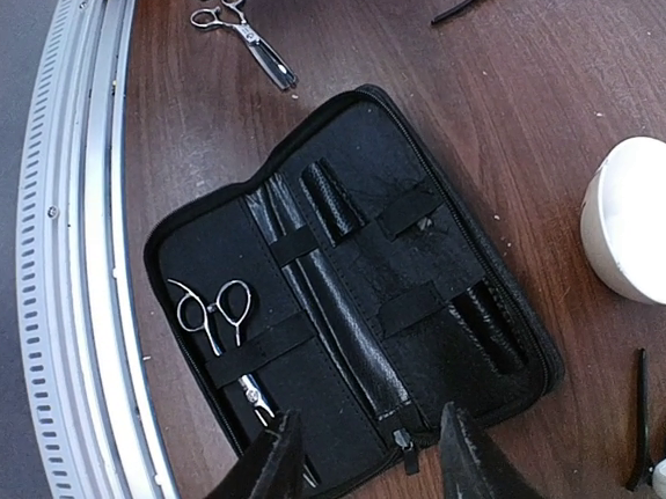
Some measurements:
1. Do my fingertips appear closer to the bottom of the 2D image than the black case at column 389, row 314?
yes
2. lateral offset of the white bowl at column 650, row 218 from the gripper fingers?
right: 22.0 centimeters
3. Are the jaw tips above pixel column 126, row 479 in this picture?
yes
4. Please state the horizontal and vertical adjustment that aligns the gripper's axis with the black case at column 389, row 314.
right: 1.2 centimeters; down: 5.2 centimeters
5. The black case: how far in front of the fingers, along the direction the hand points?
11.8 centimeters
